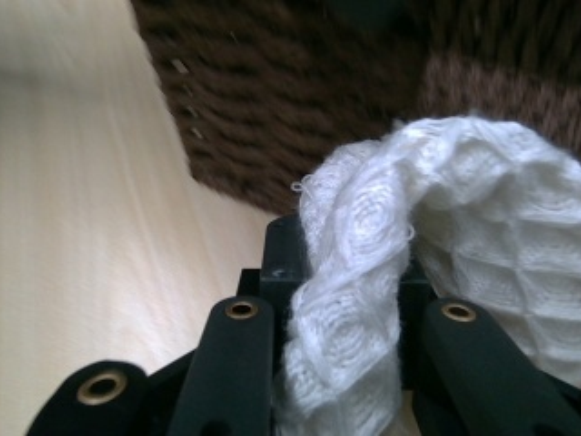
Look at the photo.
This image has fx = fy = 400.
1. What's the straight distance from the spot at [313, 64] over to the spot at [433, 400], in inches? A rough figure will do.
3 in
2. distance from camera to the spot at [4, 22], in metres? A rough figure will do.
0.27 m
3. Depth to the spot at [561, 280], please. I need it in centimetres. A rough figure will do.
8 cm
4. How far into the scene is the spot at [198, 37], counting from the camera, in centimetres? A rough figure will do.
12 cm
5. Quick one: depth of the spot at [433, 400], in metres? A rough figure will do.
0.07 m
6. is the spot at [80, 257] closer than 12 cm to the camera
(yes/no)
no
